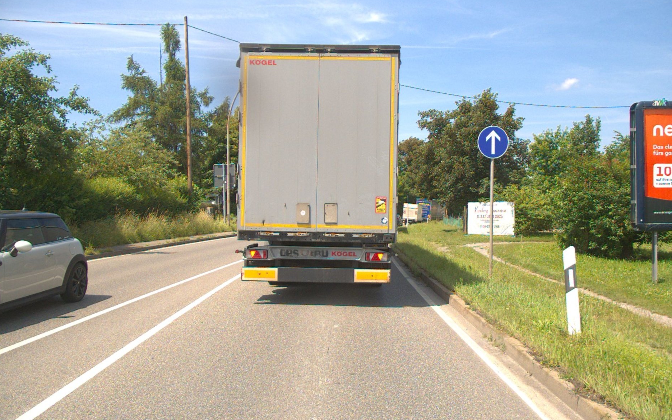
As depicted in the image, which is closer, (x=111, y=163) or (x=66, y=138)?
(x=66, y=138)

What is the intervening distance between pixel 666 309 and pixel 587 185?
28.6ft

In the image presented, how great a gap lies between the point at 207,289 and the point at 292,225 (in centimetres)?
272

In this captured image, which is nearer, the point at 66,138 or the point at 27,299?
the point at 27,299

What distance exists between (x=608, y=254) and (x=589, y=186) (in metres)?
3.33

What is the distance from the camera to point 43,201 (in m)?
18.4

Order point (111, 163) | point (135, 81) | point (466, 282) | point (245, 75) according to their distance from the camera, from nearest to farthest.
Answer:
1. point (245, 75)
2. point (466, 282)
3. point (111, 163)
4. point (135, 81)

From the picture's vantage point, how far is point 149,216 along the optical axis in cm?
2757

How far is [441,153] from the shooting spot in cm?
3834

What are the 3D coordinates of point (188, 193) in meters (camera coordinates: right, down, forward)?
(-8.77, -0.95, 34.48)

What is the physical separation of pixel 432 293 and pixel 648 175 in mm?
6303

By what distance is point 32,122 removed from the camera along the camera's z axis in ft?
55.7

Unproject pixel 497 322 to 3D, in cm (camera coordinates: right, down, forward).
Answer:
(200, 133, 716)

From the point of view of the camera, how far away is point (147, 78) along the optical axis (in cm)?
4062

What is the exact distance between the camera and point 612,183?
18639 mm

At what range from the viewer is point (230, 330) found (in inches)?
289

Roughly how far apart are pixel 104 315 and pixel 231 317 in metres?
1.81

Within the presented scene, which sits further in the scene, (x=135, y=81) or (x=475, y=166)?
(x=135, y=81)

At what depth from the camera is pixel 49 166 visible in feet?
62.0

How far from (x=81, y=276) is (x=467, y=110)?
3263cm

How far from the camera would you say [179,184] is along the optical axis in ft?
110

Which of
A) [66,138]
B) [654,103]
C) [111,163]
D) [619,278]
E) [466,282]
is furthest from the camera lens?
[111,163]

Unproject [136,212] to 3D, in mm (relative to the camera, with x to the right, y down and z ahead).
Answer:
(-8840, 106, 25778)
